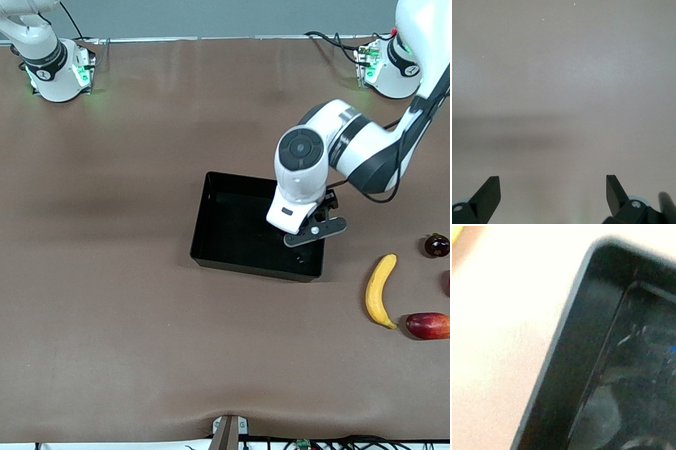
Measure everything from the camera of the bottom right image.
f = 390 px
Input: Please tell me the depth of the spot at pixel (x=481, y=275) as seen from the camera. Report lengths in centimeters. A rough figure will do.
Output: 34 cm
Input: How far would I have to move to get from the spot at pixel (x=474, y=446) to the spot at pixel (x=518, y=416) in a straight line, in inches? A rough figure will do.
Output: 2 in
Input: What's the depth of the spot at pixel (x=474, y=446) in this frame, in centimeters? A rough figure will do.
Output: 35 cm
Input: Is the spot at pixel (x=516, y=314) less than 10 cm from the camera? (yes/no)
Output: no
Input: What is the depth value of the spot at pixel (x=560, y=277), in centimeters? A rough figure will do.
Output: 32 cm
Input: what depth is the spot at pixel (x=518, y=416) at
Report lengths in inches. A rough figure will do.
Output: 13 in
